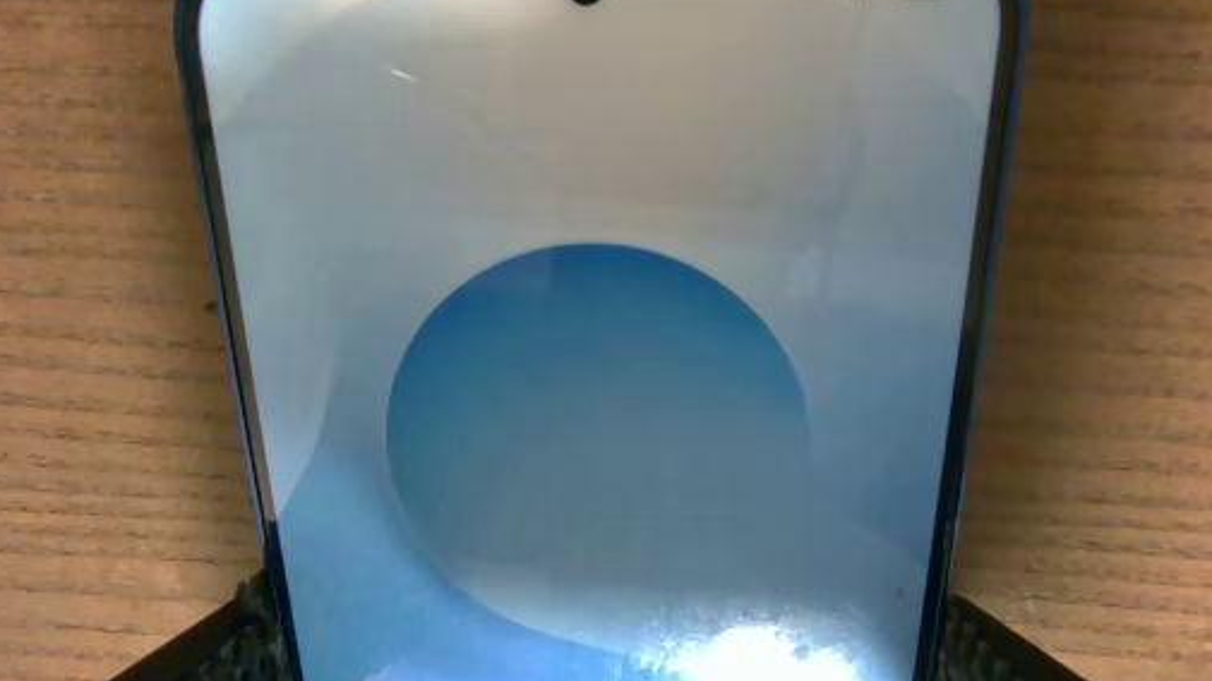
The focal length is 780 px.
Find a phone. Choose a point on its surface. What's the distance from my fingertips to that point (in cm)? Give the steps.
Where the fingertips would meet: pixel (601, 643), depth: about 9.5 cm
Phone: pixel (598, 164), depth: about 7.1 cm
Forward = object depth - fingertip depth = 7.1 - 9.5 = -2.4 cm
Right of the fingertips: about 0.0 cm
Down from the fingertips: about -5.2 cm
Straight-line distance = sqrt(forward^2 + right^2 + down^2) = sqrt((-2.4)^2 + 0.0^2 + (-5.2)^2) = 5.7 cm
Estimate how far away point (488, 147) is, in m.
0.070
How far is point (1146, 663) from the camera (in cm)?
9.7
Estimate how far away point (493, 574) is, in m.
0.084
